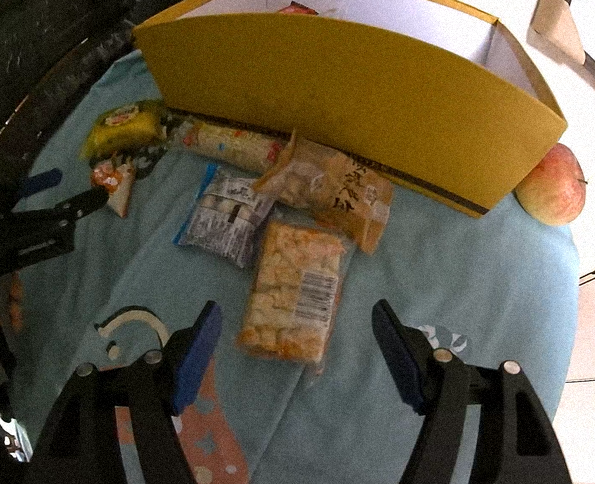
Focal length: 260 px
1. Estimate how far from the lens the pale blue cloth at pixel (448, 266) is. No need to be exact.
166 mm
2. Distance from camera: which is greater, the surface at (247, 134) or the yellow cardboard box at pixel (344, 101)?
The surface at (247, 134)
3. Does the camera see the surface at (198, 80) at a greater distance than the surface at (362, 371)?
Yes
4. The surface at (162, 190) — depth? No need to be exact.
206 mm
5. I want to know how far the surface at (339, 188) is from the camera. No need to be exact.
160 mm
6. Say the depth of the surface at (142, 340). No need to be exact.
158 mm
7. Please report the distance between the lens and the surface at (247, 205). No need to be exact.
171 mm
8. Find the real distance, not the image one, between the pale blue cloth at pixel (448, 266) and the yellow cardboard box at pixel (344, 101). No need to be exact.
135 mm
